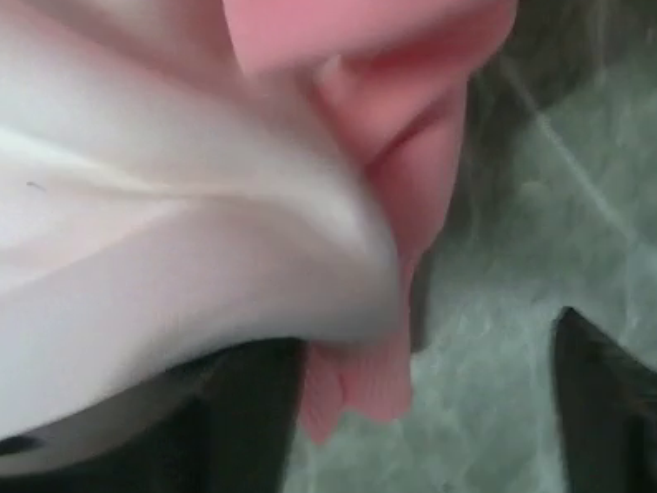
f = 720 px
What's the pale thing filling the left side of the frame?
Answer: It's a piece of folded, pale pinkish-white fabric.
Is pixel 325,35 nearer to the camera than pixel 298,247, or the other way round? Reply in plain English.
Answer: Of pixel 298,247 and pixel 325,35, the shallower in depth is pixel 325,35.
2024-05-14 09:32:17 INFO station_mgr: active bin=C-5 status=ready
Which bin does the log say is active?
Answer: The active bin is C-5.
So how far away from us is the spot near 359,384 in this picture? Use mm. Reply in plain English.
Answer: From the viewpoint of this photo, the spot near 359,384 is 172 millimetres away.
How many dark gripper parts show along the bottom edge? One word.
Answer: Two
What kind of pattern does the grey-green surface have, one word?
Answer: Veined
